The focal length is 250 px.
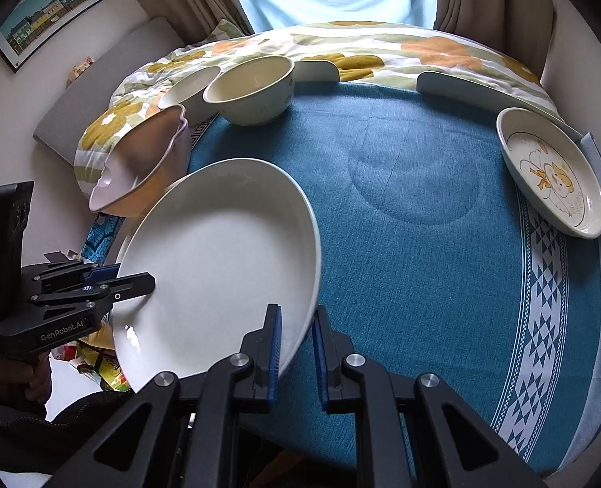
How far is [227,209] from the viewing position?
0.177m

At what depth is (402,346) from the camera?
14.8cm

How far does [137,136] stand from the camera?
271 millimetres

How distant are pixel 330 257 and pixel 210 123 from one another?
0.271 metres

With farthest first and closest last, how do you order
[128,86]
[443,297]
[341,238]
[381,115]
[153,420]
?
[128,86], [381,115], [341,238], [443,297], [153,420]

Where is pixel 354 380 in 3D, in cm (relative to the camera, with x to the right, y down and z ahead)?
(1.8, 4.5, 7.1)

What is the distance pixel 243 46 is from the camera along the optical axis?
2.716 ft

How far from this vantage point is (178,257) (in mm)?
177

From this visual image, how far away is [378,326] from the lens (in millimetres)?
158

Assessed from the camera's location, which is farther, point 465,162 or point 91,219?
point 91,219

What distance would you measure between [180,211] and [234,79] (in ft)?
0.697

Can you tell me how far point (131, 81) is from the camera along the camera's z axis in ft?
2.594

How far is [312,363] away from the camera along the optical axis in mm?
157

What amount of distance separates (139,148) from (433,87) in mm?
409

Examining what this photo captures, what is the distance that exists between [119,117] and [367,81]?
0.915 metres

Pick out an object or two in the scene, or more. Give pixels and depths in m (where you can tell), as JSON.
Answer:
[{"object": "blue cloth", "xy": [433, 257], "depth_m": 0.167}, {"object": "table", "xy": [413, 226], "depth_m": 0.181}, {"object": "small illustrated dish", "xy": [552, 177]}, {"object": "cream bowl", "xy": [250, 92]}, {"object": "floral duvet", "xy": [373, 54], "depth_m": 0.603}]

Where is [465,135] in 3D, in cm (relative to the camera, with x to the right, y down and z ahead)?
(18.2, -12.1, 20.5)

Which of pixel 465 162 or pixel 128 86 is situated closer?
pixel 465 162
